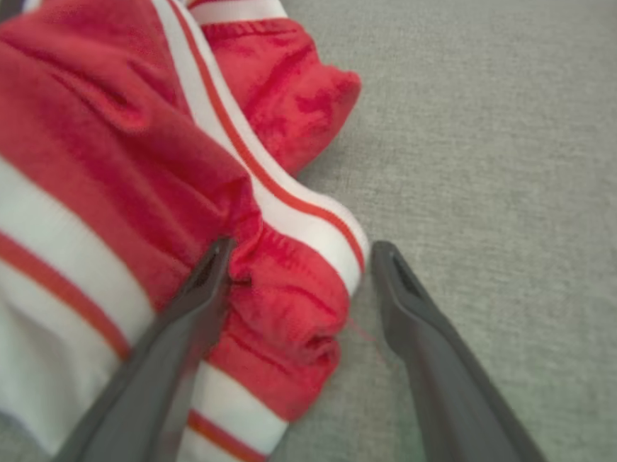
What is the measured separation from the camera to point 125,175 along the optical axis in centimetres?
7.7

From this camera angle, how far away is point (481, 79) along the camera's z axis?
14.8cm

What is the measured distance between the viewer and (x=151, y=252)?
8.4 cm

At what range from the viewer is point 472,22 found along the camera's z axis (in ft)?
0.595

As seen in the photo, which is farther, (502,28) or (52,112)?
(502,28)

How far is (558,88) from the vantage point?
0.469 feet

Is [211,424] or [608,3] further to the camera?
[608,3]

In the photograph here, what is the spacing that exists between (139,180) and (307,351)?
0.055 metres

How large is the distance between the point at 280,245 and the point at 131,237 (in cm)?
3.6

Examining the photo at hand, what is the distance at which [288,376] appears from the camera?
80mm

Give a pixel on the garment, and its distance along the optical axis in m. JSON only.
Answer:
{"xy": [68, 121], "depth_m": 0.069}

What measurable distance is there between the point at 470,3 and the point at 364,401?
226mm

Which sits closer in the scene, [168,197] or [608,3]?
[168,197]

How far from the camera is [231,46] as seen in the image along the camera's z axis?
0.114 meters

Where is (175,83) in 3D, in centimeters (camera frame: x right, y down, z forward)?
(-3.5, -3.9, 9.0)

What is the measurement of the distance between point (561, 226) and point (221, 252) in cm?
10.3

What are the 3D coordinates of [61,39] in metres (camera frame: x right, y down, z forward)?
(-0.052, -0.040, 0.069)

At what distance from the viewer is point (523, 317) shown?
9.2 centimetres
